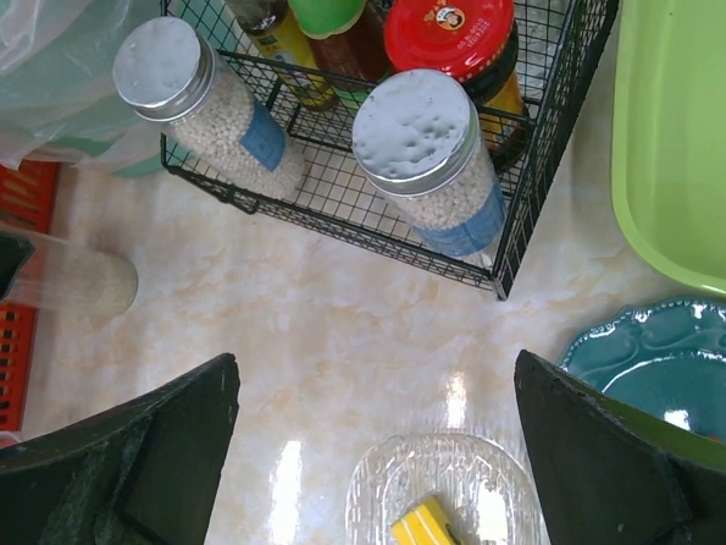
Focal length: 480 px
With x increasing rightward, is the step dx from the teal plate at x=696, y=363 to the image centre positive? no
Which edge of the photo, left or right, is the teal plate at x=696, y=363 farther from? left
